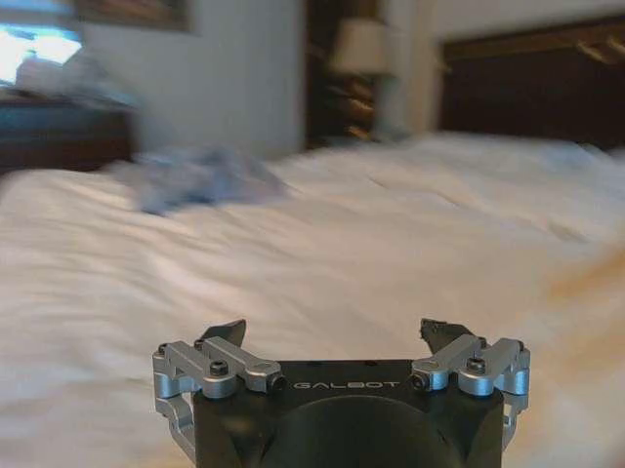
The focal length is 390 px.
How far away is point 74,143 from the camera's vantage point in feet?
8.11

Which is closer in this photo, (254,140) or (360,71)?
(360,71)

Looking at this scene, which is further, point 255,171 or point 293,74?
point 293,74

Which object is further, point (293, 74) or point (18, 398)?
point (293, 74)

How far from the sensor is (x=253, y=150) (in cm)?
355.1

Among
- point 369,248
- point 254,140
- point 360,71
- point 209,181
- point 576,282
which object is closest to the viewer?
point 576,282

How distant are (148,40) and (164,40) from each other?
0.12 m

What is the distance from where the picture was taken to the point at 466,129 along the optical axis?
2127mm

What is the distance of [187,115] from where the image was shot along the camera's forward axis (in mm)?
3235

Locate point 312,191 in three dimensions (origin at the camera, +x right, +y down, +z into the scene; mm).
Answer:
(-8, -137, 1115)

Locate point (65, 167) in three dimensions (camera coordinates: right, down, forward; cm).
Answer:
(-161.0, -46.6, 247.1)

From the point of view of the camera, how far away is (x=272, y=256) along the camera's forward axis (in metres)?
0.62

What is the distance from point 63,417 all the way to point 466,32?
234.4cm

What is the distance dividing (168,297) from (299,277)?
0.18m

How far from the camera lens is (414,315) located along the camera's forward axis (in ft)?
1.54

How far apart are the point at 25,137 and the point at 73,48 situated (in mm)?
668

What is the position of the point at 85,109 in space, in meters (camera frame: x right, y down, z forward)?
(-1.471, -0.832, 2.449)

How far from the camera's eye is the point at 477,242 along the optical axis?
27.24 inches

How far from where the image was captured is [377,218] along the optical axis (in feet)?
2.67

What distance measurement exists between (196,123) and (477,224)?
3008 millimetres

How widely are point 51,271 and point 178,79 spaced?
9.790ft

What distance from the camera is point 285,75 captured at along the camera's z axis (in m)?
3.57

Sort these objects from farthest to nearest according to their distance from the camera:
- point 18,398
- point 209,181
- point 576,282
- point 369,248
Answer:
point 209,181
point 369,248
point 576,282
point 18,398
